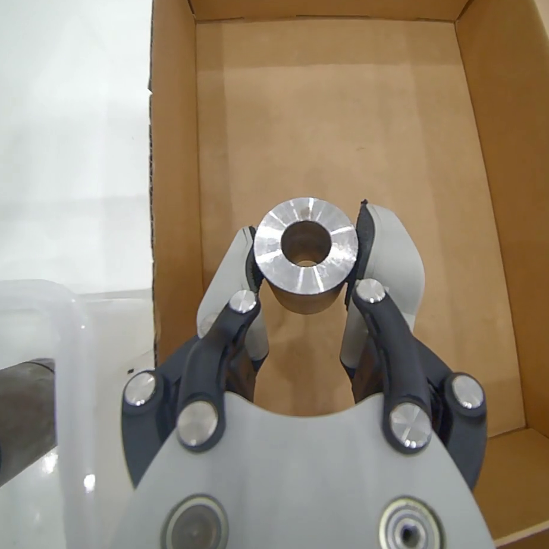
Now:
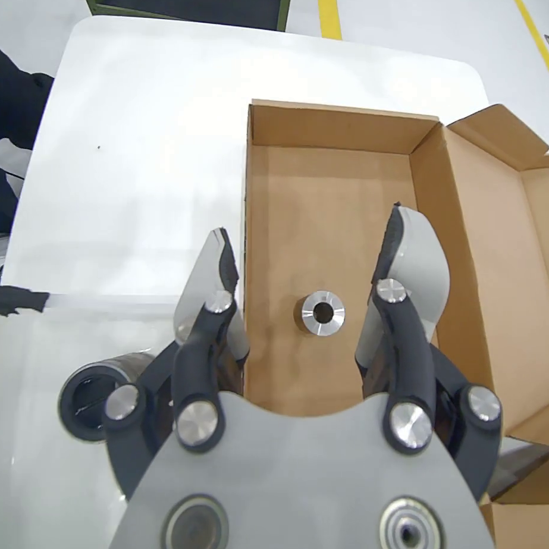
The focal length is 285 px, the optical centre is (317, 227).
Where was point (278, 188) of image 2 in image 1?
[241, 87]
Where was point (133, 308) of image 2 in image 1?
[31, 293]
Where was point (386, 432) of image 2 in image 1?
on the gripper
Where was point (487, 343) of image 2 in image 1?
out of view
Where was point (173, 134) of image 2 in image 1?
[74, 22]
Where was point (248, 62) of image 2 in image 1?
out of view
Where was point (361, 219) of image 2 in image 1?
[381, 129]
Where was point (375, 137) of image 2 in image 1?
out of view
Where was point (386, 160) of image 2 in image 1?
[417, 34]
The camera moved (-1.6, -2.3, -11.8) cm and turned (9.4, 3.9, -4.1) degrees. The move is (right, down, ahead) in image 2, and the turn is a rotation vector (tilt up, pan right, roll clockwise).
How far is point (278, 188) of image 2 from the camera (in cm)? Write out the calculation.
Match in image 1: (241, 87)
Lens distortion: small
With the camera's turn undone = (241, 87) rotated by (-9.4, -3.9, 4.1) degrees = (234, 134)
Disparity in y = 134 - 188 = -54 px
Pixels from centre = 134 - 227 = -93 px
Depth = (focal length · move down - pixels from centre · move ahead) / disparity = (285 · (-2.3) - (-93) · (-11.8)) / (-54) = (-655.5 - 1097.4) / (-54) = -1752.9 / (-54) = 32.5 cm
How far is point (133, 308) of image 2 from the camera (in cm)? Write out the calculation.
Match in image 1: (31, 293)
Lens distortion: too large to triangulate
Estimated depth ≈ 26.2 cm
